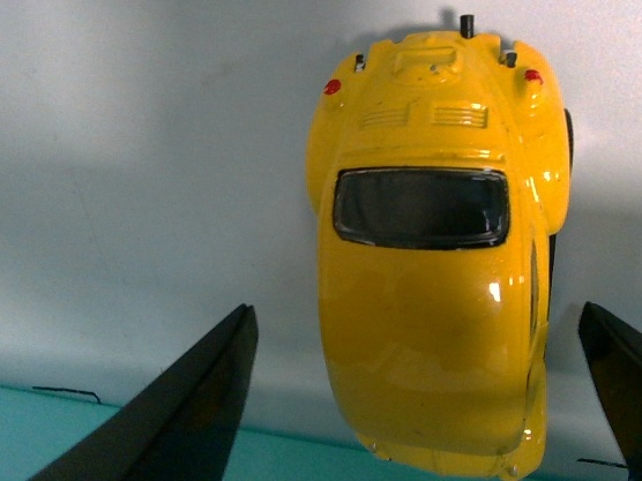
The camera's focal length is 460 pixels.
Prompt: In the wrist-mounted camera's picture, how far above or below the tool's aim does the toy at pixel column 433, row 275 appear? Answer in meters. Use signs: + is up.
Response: 0.028

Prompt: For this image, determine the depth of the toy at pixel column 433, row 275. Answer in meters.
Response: 0.066

